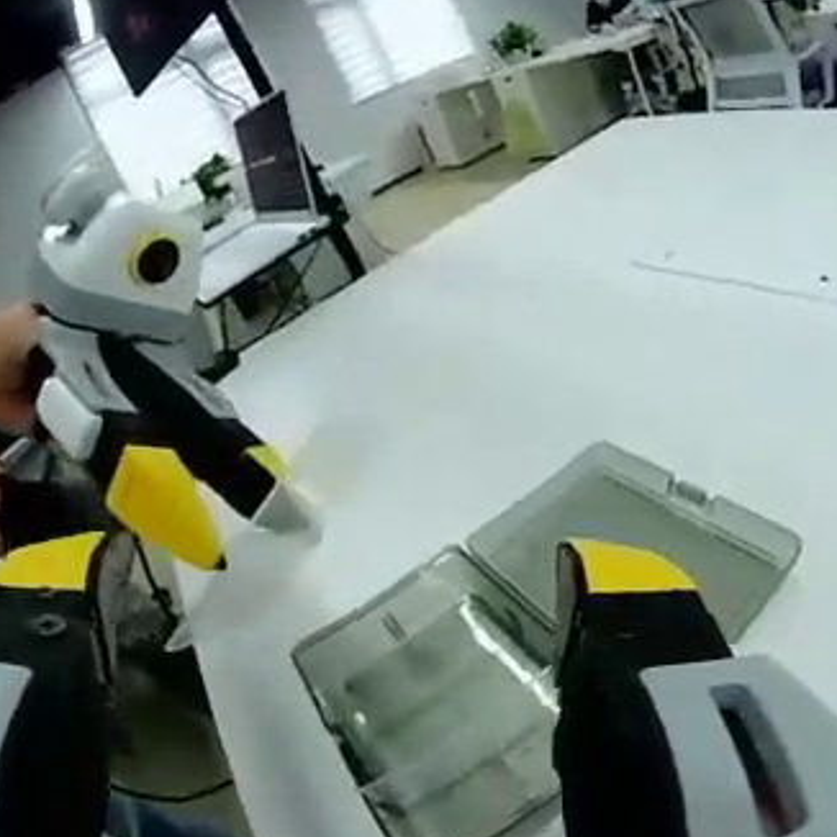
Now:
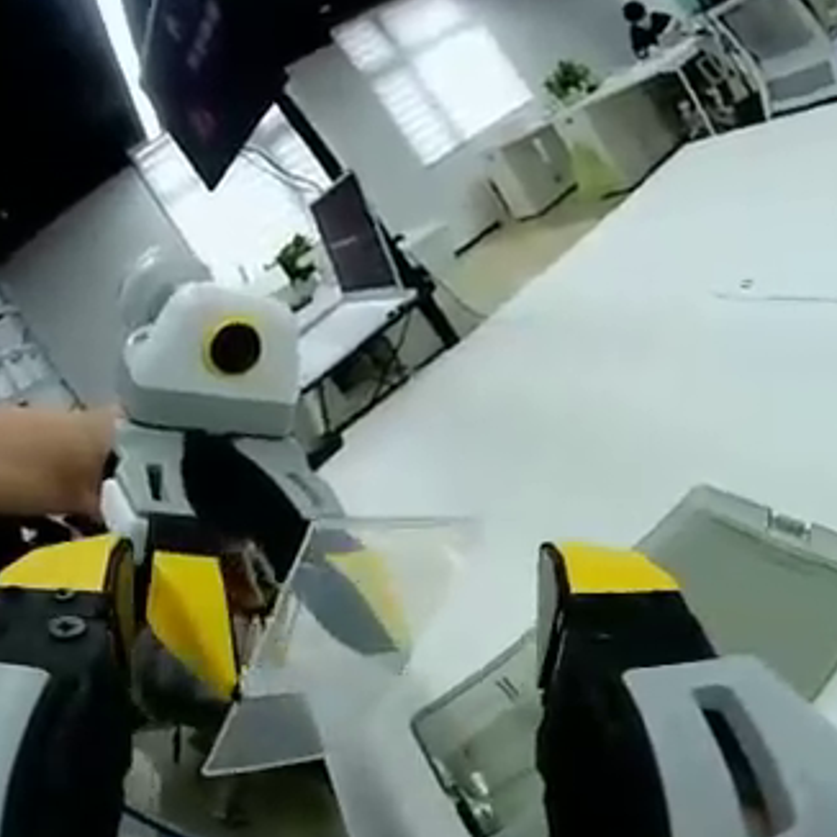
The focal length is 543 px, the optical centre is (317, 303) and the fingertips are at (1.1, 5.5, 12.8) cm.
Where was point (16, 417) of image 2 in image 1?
out of view
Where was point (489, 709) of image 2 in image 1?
[373, 646]
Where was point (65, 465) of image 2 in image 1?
out of view
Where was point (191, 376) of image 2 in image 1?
[116, 282]
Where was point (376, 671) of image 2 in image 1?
[255, 595]
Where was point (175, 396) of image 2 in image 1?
[102, 300]
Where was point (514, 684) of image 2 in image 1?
[399, 621]
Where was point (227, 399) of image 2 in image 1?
[143, 306]
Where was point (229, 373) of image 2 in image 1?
[149, 283]
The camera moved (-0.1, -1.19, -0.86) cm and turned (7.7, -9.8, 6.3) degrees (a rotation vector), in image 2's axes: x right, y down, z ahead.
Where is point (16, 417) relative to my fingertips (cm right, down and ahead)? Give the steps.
In image 1: out of view, so can't triangulate
Estimated depth ≈ 29.9 cm
Right of the camera ≈ -19.0 cm
Down from the camera ≈ 7.2 cm
Offset = (right, down, depth) − fingertips = (-19.0, 7.2, 29.9) − (1.1, 5.5, 12.8) = (-20.1, 1.7, 17.1) cm
Between the fingers? no
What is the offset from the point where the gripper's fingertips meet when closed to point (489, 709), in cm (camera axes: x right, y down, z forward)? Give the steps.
In image 1: (373, 646)
Lens distortion: too large to triangulate
Estimated depth ≈ 24.9 cm
Right of the camera ≈ 10.4 cm
Down from the camera ≈ 24.7 cm
Offset = (right, down, depth) − fingertips = (10.4, 24.7, 24.9) − (1.1, 5.5, 12.8) = (9.3, 19.2, 12.1) cm
Between the fingers? no
